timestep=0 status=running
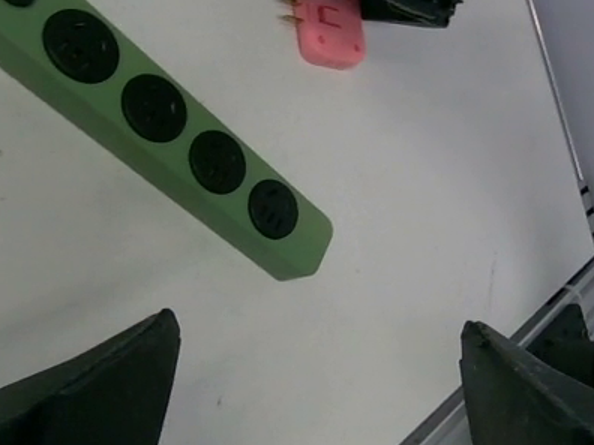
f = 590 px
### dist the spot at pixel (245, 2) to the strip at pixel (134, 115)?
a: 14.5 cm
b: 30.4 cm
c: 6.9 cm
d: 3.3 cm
a

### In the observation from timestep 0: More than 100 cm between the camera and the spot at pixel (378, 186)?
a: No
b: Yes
a

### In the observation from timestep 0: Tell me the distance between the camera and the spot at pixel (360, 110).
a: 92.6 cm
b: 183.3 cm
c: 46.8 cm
c

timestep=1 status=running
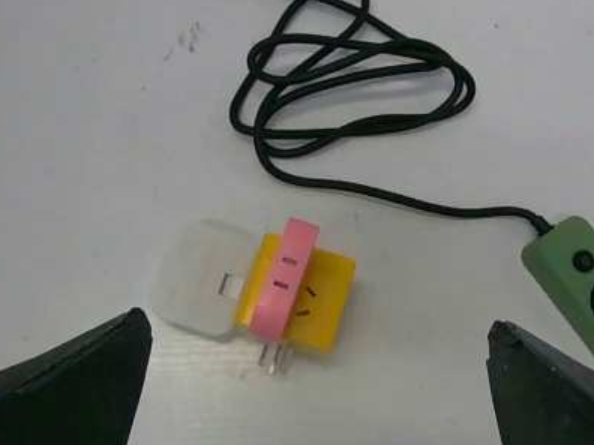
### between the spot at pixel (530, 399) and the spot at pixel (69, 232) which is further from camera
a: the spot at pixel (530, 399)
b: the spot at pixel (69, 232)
b

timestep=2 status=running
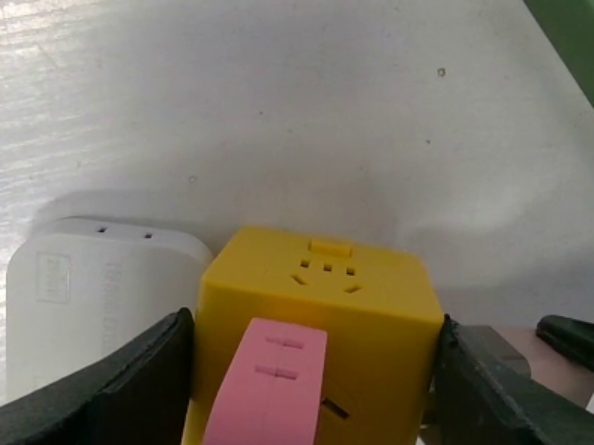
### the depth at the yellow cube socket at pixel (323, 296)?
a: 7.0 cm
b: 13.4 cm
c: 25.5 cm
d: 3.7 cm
b

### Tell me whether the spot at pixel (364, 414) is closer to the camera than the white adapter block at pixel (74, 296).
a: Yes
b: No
a

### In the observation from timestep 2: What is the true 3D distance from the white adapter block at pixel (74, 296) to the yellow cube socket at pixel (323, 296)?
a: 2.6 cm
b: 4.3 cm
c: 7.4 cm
c

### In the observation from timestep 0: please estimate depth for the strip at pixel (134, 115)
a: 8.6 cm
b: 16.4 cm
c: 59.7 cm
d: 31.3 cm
d

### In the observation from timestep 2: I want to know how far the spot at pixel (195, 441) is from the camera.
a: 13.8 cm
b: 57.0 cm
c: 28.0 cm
a

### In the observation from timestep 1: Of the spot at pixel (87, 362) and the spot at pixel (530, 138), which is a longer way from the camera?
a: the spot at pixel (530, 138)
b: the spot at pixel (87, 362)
a

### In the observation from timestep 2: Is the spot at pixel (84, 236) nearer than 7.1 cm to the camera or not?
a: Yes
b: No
b

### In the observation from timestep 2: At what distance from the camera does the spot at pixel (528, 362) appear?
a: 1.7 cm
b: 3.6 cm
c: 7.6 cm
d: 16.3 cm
d

